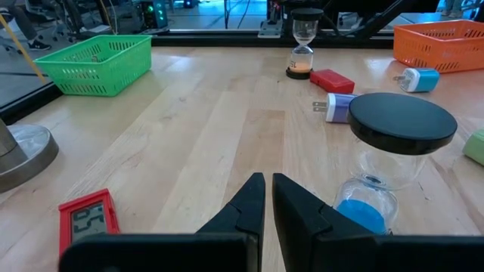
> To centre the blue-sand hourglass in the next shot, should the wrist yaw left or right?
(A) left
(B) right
(B)
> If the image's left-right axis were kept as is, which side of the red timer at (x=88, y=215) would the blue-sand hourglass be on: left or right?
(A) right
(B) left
(A)
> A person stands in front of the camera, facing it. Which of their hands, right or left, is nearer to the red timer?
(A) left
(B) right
(B)
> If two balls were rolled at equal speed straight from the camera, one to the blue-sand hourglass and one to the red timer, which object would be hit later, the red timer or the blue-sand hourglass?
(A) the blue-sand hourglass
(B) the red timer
(B)
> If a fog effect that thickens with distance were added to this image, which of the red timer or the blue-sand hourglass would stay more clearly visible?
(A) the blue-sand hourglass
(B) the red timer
(A)
